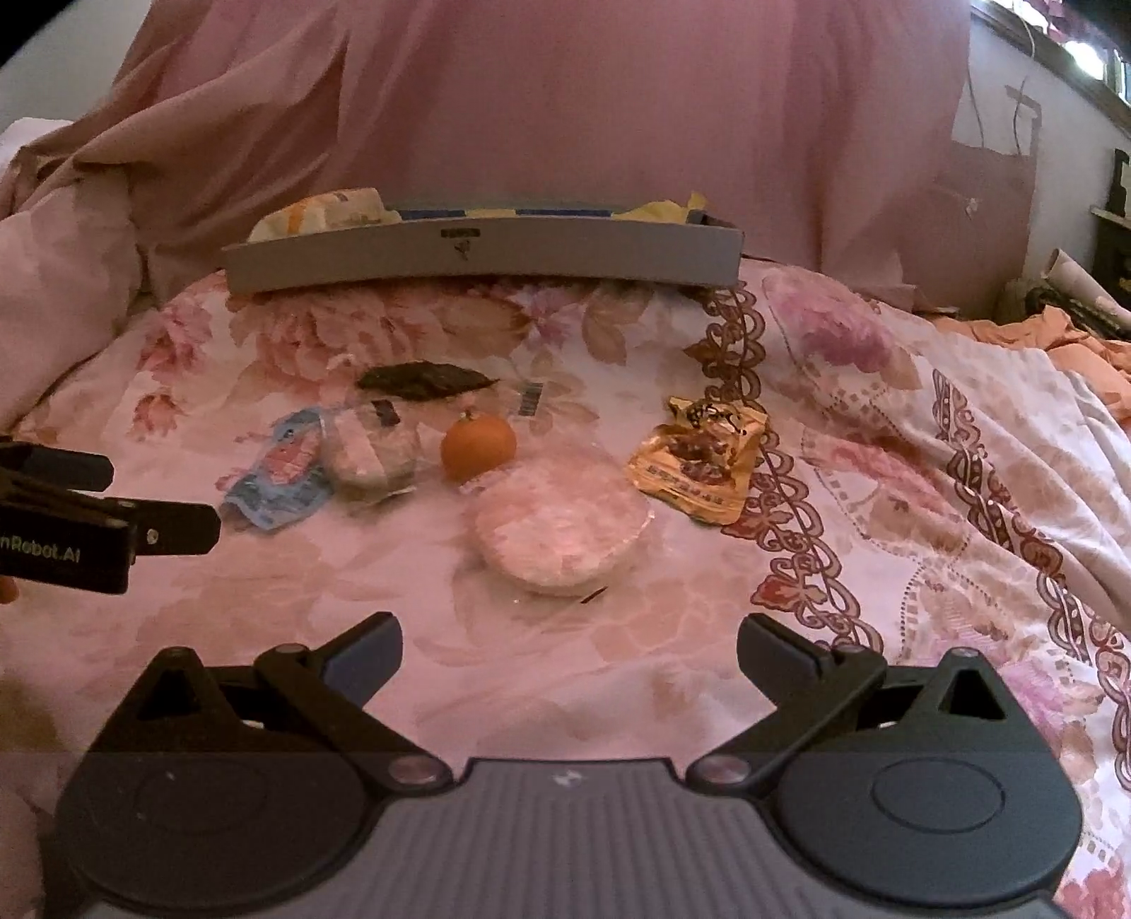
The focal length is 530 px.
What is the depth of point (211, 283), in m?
0.34
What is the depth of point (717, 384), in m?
0.32
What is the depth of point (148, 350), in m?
0.32
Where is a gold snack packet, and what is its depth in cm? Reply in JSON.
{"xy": [697, 461], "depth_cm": 26.8}
